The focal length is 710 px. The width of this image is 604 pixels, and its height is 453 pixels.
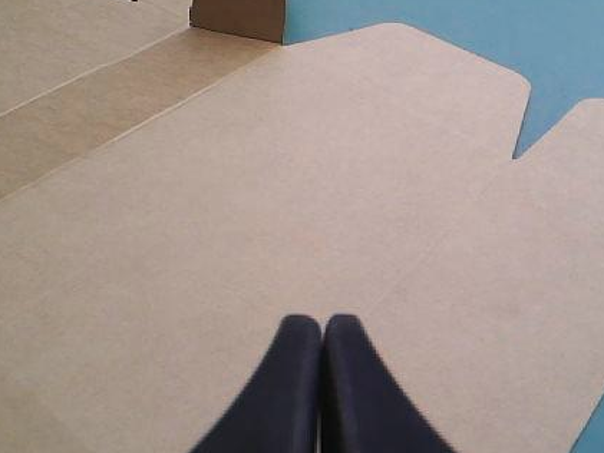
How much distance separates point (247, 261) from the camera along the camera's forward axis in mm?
361

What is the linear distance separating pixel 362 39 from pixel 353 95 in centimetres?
8.0

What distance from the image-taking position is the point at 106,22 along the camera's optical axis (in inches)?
21.46

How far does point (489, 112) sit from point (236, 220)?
19.4cm

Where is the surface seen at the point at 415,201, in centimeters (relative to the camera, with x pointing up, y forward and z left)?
(1.4, 39.8, -6.4)

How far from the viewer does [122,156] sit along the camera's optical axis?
42.2cm

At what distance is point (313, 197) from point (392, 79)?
14.2cm

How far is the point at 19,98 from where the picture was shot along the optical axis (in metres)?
0.466

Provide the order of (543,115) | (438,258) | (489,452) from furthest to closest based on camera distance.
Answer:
(543,115), (438,258), (489,452)

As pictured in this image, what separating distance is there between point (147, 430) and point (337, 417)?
220 mm

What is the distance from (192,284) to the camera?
1.145 feet

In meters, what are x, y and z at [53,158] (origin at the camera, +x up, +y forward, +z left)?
(0.040, 0.419, 0.146)

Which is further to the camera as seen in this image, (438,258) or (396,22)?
(396,22)

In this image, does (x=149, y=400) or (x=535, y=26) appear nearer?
(x=149, y=400)

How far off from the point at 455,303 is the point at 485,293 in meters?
0.017

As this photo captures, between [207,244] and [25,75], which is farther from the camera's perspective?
[25,75]

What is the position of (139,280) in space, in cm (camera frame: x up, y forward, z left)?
(-2.6, 35.0, 7.9)

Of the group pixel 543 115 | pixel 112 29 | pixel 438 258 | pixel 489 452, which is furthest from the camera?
pixel 112 29

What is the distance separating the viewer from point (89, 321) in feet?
1.086

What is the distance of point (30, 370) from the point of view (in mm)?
311

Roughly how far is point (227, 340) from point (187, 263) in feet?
0.176

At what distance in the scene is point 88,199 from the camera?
392mm

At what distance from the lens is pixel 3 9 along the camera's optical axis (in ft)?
1.828
